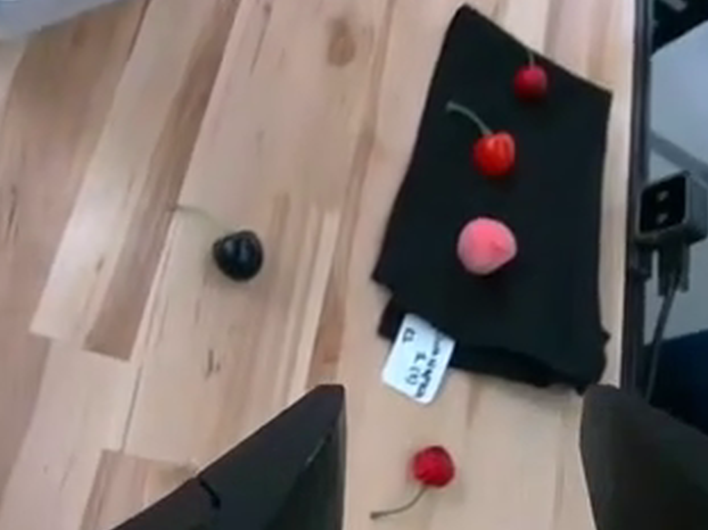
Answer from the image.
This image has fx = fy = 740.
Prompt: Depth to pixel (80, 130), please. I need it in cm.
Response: 37.0 centimeters

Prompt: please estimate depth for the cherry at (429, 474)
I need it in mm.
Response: 397 millimeters

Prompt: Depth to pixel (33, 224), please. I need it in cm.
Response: 34.8 centimeters

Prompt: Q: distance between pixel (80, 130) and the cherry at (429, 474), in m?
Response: 0.250 meters

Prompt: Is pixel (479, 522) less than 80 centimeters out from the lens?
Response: yes

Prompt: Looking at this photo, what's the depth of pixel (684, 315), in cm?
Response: 192.8 centimeters

